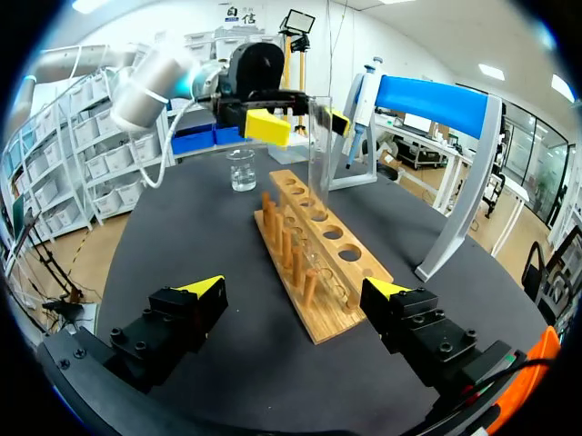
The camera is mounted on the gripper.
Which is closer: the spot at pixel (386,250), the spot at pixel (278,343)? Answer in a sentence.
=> The spot at pixel (278,343) sits closer.
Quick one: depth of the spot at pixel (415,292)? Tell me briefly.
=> Estimated at 7.1 centimetres.
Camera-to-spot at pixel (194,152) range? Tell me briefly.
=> Roughly 154.5 centimetres.
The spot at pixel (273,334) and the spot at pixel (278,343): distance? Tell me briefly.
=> 1.3 centimetres
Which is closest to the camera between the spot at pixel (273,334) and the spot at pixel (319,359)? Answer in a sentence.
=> The spot at pixel (319,359) is the nearer one.
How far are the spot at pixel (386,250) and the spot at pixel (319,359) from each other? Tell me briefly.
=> About 19.6 centimetres.
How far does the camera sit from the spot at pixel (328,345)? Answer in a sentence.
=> It's 16.4 centimetres away.
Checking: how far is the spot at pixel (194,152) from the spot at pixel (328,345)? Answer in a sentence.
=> I'd say 182.4 centimetres.
